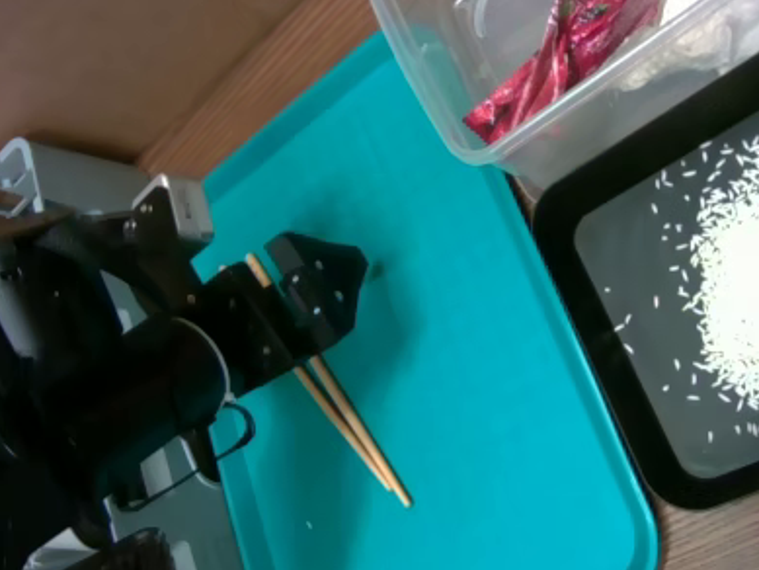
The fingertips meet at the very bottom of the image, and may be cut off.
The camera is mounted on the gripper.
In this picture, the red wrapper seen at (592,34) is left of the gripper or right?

right

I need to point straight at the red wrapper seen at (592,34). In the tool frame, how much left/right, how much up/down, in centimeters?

right 5.7 and up 7.6

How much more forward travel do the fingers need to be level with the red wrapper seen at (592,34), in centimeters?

28.4

